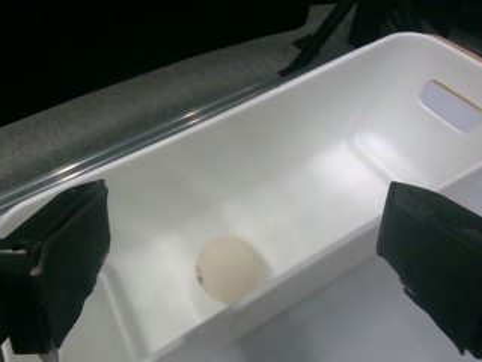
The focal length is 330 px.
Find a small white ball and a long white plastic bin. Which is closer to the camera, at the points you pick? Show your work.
Small white ball: at (228, 267), depth ≈ 23.3 cm
Long white plastic bin: at (314, 165), depth ≈ 27.2 cm
Compare the depths: 23.3 < 27.2
Closer: small white ball
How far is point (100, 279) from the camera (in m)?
0.23
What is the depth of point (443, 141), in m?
0.22
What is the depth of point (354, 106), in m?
0.25
